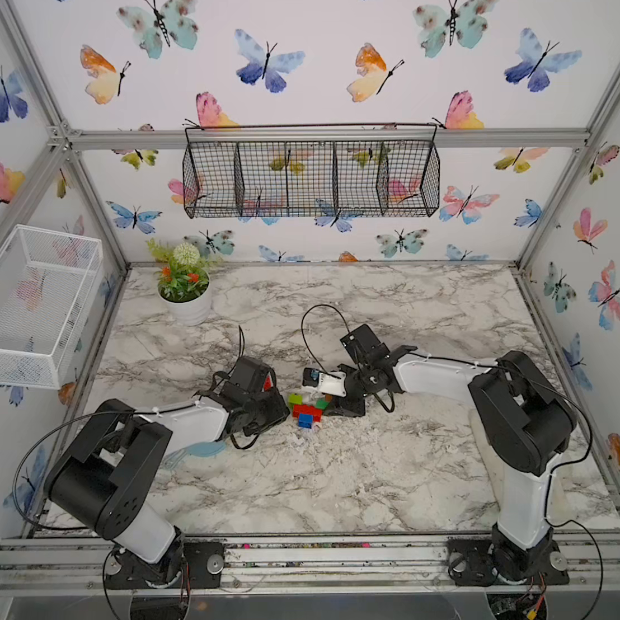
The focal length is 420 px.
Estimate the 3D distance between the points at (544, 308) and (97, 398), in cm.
119.9
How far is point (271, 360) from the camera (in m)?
1.03
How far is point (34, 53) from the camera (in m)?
0.83
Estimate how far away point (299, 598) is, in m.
0.75
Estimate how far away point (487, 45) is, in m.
0.83
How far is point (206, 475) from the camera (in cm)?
86.1
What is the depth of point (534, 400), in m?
0.55
